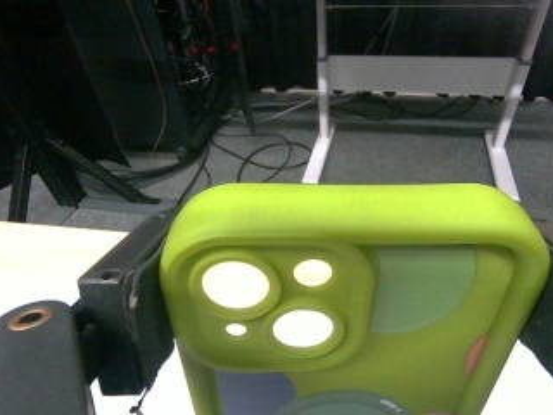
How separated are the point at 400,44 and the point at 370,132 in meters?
0.429

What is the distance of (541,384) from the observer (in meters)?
0.300

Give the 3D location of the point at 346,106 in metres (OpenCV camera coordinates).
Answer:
(0.377, -0.540, 1.982)

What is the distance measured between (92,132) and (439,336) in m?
1.602

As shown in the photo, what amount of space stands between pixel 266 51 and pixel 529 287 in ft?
7.022

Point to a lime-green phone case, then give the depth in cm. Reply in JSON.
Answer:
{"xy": [344, 286], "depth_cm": 7.1}

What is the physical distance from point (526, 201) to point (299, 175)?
0.883m

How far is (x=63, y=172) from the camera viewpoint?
1489mm

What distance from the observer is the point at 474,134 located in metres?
1.686

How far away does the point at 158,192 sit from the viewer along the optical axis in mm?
1603

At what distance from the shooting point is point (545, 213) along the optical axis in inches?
50.80

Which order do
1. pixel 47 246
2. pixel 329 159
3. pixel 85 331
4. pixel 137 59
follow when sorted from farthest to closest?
pixel 329 159 > pixel 137 59 > pixel 47 246 > pixel 85 331

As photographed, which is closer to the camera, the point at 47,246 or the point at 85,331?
the point at 85,331

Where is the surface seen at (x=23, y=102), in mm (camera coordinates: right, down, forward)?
(-849, -353, 1321)

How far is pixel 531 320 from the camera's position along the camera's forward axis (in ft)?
0.255

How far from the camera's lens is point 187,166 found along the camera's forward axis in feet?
5.641

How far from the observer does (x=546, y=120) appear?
1.707 m

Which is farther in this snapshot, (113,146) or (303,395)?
(113,146)
